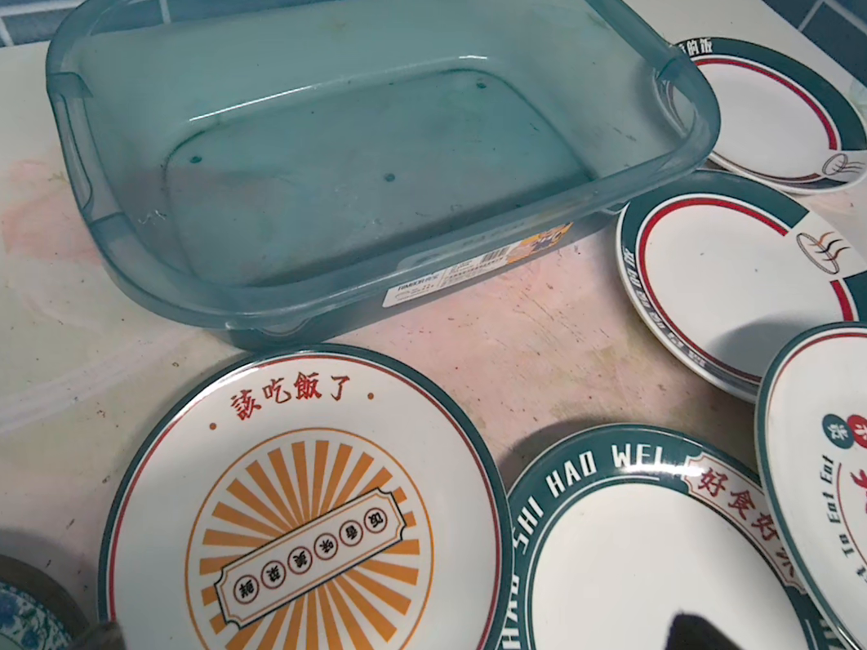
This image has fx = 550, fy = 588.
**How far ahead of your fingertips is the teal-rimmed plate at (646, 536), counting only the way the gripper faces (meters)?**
Roughly 0.140 meters.

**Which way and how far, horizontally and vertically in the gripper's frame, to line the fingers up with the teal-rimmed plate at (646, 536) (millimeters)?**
Right by 128 millimeters and down by 134 millimeters.

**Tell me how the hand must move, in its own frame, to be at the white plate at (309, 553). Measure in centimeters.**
Left by 4.2 centimeters, down by 12.3 centimeters and forward by 12.2 centimeters.

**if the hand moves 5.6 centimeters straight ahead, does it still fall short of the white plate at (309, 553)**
Yes.

